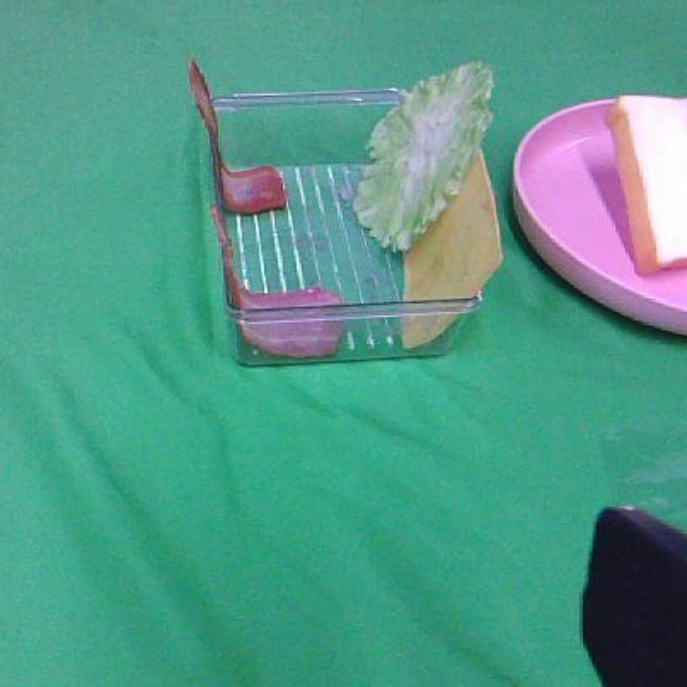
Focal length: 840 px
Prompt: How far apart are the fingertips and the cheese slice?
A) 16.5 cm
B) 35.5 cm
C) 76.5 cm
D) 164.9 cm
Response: B) 35.5 cm

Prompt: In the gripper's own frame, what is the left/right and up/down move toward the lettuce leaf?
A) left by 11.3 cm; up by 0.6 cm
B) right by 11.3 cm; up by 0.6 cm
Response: B) right by 11.3 cm; up by 0.6 cm

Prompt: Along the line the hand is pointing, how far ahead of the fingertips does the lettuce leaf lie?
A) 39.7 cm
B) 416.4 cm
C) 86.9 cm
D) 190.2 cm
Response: A) 39.7 cm

